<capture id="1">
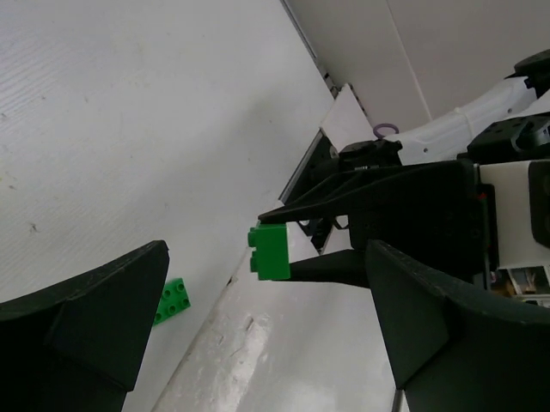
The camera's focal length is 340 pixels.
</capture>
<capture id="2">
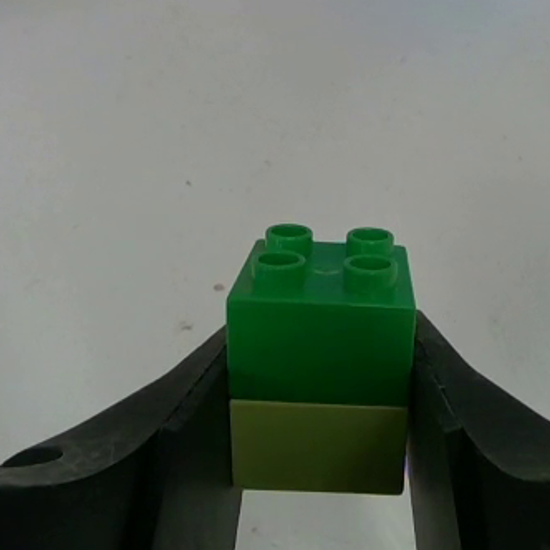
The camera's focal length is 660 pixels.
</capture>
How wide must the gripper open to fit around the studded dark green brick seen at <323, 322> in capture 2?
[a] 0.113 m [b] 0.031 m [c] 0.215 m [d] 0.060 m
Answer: [b] 0.031 m
